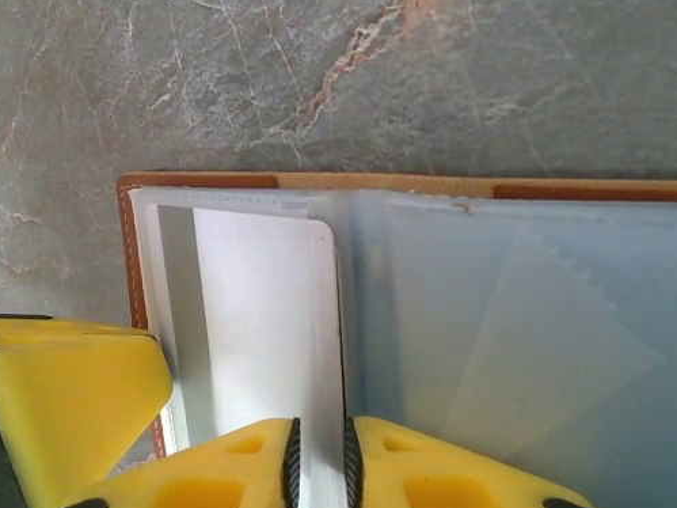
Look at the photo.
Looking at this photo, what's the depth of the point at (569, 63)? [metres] about 0.066 m
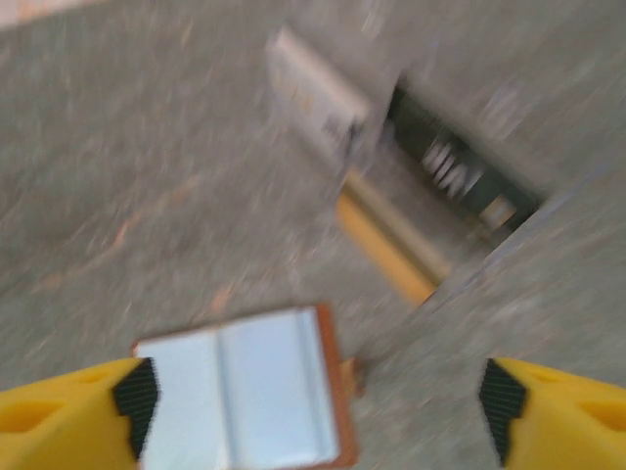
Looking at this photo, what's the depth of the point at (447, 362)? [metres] about 0.243 m
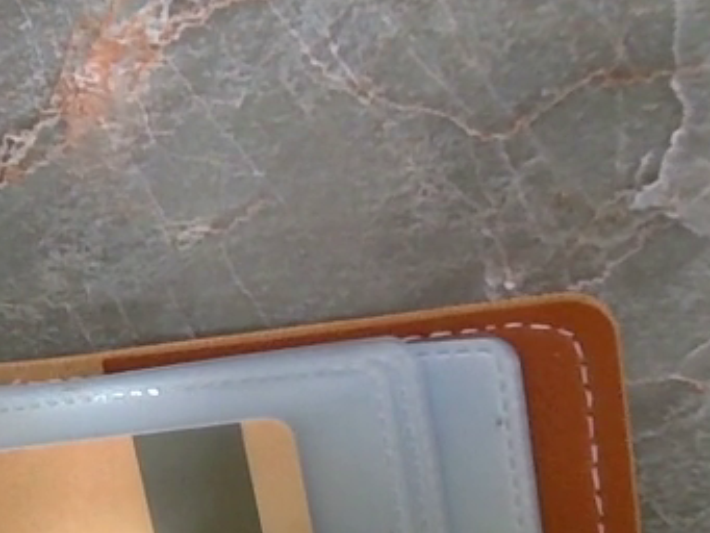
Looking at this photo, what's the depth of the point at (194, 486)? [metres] about 0.089 m
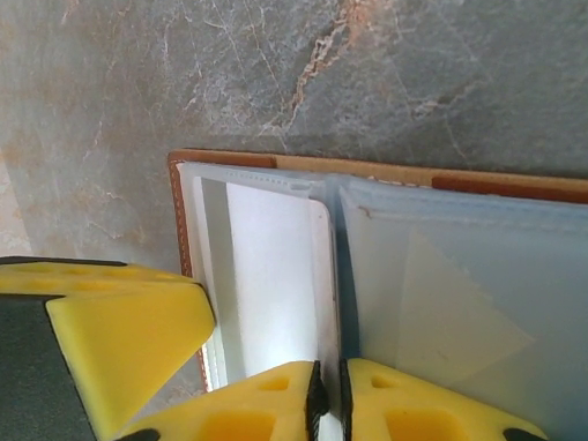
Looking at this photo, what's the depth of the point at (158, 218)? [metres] about 0.177 m
